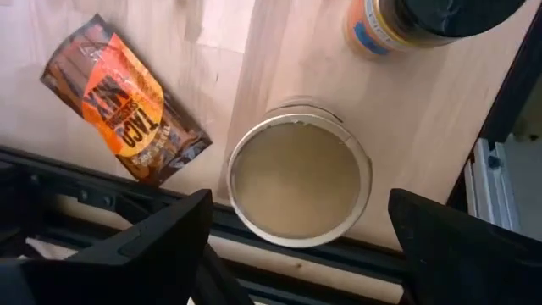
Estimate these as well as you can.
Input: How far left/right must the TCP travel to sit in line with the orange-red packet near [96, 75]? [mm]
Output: 145 to the left
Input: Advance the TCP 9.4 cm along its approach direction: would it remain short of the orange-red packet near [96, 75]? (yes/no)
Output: yes
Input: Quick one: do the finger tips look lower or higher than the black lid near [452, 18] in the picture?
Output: lower
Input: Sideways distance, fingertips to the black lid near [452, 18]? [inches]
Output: 1.9 to the right
